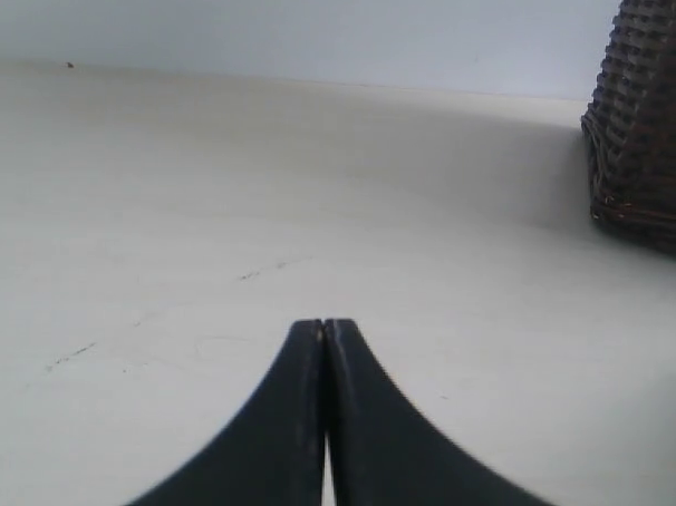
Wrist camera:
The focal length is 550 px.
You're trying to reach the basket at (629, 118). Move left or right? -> right
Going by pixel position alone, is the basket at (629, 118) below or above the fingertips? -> above
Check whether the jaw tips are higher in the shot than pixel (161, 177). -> no
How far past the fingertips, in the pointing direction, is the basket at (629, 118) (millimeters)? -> ~325 millimeters
